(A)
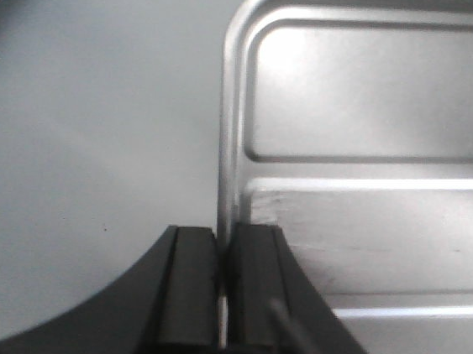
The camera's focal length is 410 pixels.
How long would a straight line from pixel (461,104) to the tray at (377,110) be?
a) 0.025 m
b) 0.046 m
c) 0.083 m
a
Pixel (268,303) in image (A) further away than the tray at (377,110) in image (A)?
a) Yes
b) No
b
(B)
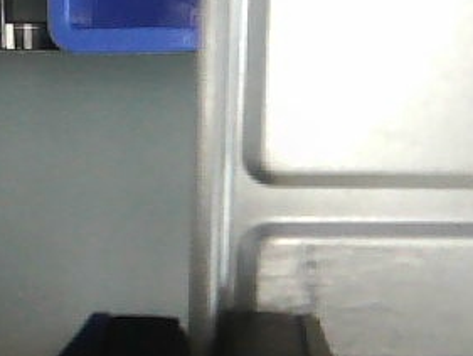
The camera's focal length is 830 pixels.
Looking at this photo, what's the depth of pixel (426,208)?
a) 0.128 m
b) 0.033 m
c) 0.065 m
a
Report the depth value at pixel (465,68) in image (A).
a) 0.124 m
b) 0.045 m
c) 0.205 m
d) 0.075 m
a
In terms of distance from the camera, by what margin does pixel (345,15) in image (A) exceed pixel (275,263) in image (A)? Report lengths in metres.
0.021 m
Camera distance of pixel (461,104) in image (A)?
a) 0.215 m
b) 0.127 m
b
